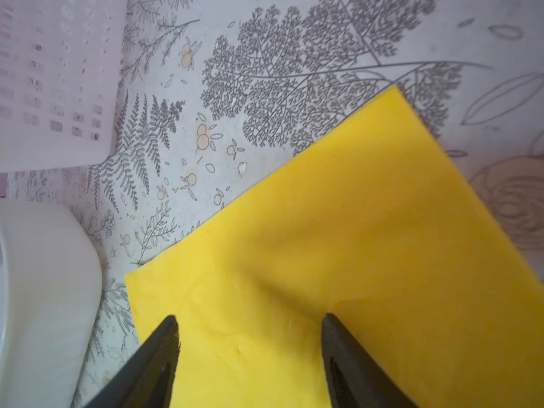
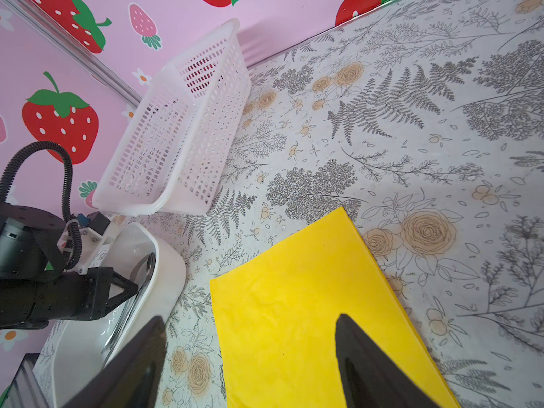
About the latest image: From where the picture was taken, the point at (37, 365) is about 47.8 cm away.
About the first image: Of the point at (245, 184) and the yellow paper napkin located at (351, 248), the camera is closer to the yellow paper napkin located at (351, 248).
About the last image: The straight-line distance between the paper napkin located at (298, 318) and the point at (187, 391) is 16.8 cm.
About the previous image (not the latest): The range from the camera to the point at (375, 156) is 9.3 cm.
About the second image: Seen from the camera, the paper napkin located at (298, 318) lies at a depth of 24.2 cm.
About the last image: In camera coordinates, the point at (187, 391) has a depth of 27.3 cm.
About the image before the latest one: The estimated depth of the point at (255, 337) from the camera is 11.4 cm.
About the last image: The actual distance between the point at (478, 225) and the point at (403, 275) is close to 6.9 cm.
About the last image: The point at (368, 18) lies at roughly 37.1 cm from the camera.
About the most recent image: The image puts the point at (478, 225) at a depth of 20.5 cm.
